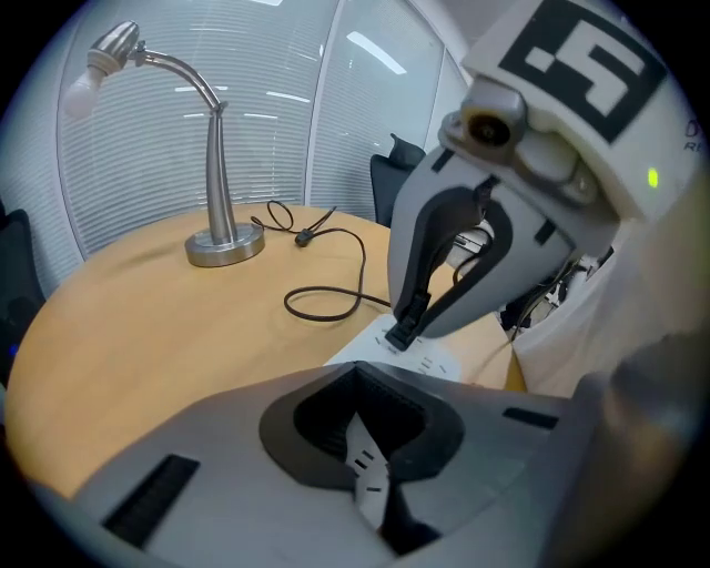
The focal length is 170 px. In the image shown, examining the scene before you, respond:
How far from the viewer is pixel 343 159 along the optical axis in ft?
2.64

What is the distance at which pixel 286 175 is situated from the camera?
0.68 metres

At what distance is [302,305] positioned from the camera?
18.7 cm

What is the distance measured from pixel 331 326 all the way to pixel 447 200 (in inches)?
5.80

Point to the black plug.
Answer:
(413, 314)

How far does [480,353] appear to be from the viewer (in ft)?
0.53

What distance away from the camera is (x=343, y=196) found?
950 millimetres

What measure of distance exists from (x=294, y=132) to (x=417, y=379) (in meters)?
0.93

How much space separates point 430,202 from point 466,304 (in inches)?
2.37

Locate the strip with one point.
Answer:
(435,361)

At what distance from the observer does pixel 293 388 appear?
65mm

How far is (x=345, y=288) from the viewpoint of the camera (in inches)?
8.96

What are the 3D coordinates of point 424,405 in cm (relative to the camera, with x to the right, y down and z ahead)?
(2.6, 4.6, 5.1)

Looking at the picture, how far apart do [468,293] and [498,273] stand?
18mm

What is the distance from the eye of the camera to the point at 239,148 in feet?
1.57

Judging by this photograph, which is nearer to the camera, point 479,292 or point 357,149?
point 479,292

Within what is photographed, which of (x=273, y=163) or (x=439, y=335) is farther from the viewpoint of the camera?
(x=273, y=163)

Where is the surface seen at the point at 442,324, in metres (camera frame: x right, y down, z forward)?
(0.052, 0.025, 0.090)
